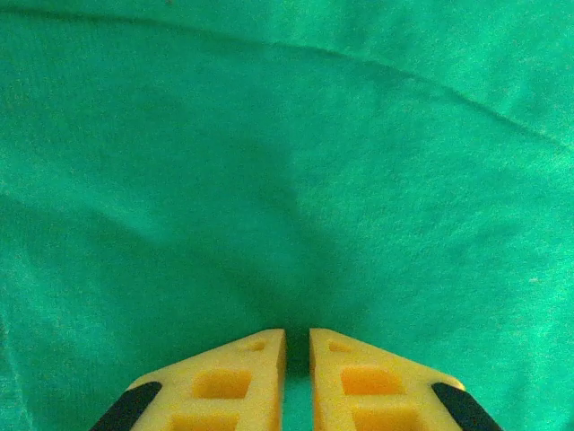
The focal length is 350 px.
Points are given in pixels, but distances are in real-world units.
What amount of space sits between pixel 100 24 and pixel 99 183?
0.030 m

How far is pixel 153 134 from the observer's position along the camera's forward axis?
7.1 cm

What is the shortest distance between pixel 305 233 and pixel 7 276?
0.214ft

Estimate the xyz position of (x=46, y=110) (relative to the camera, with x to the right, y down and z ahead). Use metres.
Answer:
(-0.047, -0.020, 0.066)

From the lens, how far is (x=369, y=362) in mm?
71

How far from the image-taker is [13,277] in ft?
0.245

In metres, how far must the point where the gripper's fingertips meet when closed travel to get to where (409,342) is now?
0.031

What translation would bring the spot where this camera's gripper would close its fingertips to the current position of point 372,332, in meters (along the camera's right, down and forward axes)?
(0.020, -0.004, 0.000)

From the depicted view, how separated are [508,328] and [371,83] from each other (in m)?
0.077

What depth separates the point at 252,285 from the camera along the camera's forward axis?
0.084 meters

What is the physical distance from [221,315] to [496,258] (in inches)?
2.86

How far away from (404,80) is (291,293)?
57mm

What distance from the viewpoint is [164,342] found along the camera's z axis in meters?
0.085

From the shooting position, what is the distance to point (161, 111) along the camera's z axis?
0.070 metres

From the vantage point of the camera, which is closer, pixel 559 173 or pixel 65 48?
pixel 65 48

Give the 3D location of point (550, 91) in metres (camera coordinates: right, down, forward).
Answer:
(0.063, -0.030, 0.084)

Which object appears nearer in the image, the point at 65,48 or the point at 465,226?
the point at 65,48

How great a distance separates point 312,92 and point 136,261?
2.13 inches

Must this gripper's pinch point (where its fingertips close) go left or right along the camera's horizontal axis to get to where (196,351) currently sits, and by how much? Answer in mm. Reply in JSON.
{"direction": "left", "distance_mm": 25}

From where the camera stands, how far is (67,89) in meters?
0.066

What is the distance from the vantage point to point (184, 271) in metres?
0.080

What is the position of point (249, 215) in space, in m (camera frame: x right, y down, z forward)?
(-0.009, 0.000, 0.078)

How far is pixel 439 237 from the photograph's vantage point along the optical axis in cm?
8.8
